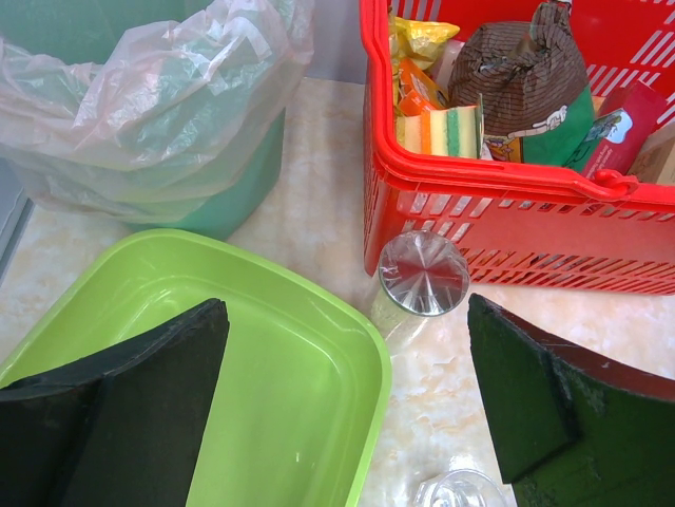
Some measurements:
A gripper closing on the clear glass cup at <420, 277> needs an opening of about 6.1 cm.
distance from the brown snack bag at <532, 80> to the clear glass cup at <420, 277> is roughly 21.9 cm
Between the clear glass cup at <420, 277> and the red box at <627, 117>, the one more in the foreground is the clear glass cup.
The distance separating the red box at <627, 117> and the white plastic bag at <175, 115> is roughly 45.8 cm.
